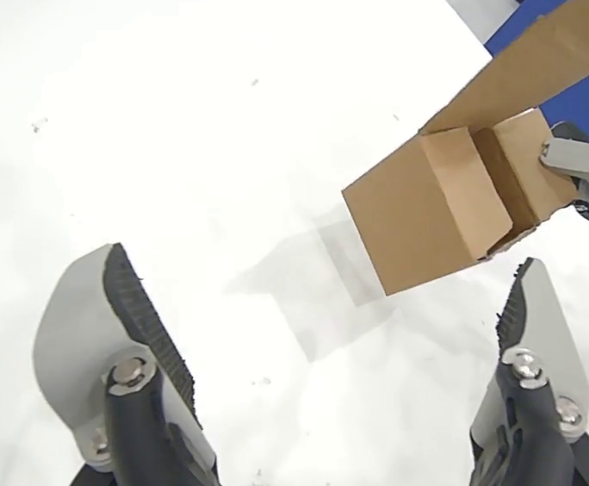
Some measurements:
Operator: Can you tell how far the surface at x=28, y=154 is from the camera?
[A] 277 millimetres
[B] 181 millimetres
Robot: [A] 277 millimetres
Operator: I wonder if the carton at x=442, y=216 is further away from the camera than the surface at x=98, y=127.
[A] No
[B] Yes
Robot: [A] No
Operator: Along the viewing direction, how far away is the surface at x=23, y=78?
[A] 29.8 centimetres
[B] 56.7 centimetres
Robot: [A] 29.8 centimetres
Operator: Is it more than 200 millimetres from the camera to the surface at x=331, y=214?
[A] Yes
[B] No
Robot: [A] Yes
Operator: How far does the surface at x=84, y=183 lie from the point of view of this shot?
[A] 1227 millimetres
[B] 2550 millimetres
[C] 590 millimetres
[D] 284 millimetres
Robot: [D] 284 millimetres
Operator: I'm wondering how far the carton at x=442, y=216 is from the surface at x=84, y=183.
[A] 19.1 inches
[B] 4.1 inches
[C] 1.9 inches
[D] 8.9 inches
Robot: [D] 8.9 inches
